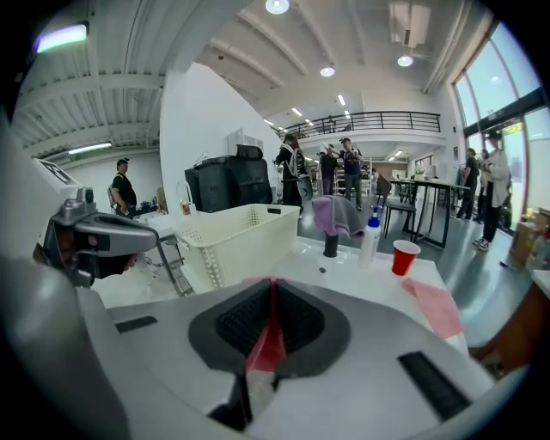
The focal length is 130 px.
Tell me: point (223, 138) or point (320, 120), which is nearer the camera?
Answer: Point (223, 138).
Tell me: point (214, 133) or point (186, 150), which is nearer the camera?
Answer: Point (186, 150).
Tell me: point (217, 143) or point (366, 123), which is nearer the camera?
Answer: Point (217, 143).
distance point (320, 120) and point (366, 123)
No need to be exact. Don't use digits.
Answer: Two hundred eleven centimetres.
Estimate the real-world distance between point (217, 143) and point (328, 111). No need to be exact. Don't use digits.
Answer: Six hundred centimetres.
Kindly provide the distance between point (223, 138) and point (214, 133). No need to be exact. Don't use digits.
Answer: Twenty-five centimetres.
